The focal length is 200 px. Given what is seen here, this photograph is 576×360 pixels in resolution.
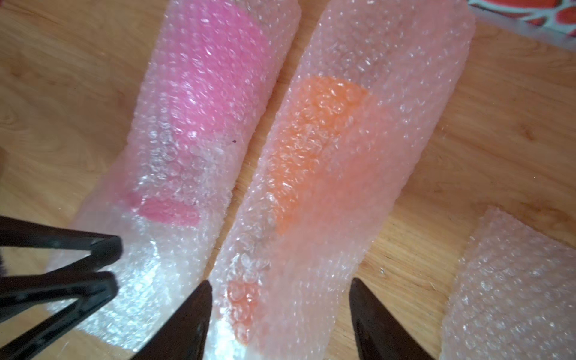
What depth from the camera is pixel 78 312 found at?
11.5 centimetres

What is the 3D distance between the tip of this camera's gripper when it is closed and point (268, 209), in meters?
0.050

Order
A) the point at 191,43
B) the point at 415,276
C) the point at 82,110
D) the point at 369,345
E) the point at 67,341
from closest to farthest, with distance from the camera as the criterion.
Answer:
the point at 369,345 < the point at 191,43 < the point at 415,276 < the point at 67,341 < the point at 82,110

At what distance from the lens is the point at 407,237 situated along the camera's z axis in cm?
18.7

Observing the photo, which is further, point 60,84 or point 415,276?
point 60,84

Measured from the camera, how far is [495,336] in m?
0.165

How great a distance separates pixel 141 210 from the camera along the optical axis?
0.160 m

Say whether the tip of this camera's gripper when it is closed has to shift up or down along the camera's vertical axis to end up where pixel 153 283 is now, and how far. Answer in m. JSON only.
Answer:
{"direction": "down", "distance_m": 0.031}

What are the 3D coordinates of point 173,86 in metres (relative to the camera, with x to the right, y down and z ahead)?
(-0.087, -0.067, 0.160)

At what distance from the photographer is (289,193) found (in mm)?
135

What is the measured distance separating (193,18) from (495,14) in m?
0.299

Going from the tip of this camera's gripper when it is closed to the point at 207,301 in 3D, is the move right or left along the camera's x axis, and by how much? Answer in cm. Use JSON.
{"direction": "left", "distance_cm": 3.4}

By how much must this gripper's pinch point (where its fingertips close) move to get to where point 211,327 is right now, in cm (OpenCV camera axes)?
(-4.6, 3.8, 3.2)

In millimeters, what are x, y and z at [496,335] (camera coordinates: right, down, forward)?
(176, 121, 165)

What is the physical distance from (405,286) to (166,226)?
0.699 feet

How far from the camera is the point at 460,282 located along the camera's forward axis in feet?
0.573

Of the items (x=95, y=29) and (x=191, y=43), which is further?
(x=95, y=29)

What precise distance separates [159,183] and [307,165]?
119 millimetres

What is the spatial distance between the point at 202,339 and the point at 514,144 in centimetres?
28.4

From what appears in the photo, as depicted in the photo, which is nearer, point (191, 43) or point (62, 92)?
point (191, 43)

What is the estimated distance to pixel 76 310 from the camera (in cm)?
11.4

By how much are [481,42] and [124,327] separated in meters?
0.413

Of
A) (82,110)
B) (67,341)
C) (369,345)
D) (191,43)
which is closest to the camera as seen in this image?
(369,345)

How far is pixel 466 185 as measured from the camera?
18.7cm

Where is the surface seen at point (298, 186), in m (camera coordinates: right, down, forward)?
(0.011, 0.006, 0.136)

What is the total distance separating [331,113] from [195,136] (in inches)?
4.36

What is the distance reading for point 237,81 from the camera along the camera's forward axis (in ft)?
0.559
